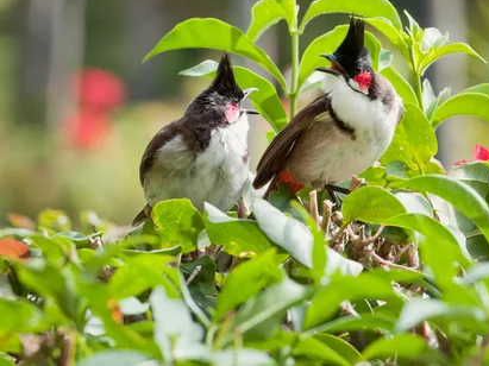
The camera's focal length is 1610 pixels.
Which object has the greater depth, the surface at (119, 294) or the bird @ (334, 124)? the bird @ (334, 124)
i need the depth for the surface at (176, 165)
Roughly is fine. 147 centimetres
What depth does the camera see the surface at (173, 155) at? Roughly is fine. 149 centimetres
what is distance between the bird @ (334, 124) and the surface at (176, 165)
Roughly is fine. 17 centimetres
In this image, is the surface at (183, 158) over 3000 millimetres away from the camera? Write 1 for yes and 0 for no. 0
